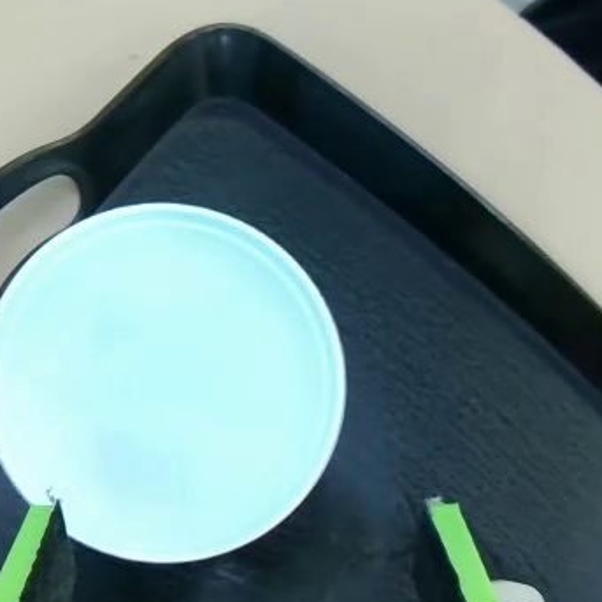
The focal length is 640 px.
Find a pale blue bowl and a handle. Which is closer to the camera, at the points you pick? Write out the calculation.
Pale blue bowl: at (160, 379), depth ≈ 19.1 cm
Handle: at (0, 257), depth ≈ 24.8 cm
Depths: 19.1 < 24.8
Closer to the camera: pale blue bowl
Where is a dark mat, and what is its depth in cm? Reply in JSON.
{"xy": [508, 372], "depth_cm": 26.9}
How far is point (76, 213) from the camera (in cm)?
25.3
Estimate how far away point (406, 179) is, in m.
0.263
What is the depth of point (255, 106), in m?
0.273
